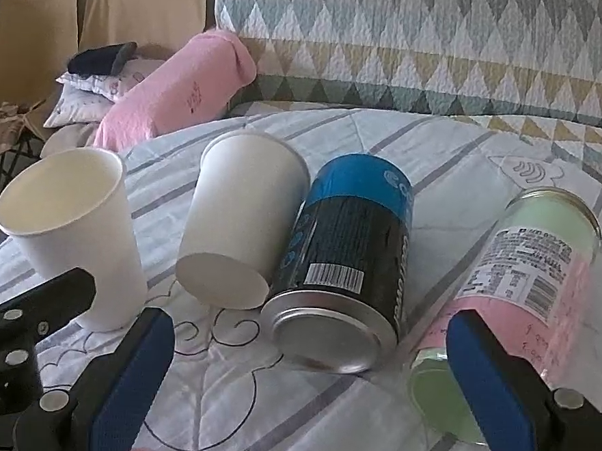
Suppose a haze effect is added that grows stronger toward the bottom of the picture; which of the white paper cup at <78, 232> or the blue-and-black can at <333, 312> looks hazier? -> the blue-and-black can
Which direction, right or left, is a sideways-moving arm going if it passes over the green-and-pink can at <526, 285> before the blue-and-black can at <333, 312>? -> left
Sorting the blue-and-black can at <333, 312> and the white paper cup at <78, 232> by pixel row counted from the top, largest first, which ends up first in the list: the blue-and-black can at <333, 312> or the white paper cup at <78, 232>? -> the blue-and-black can
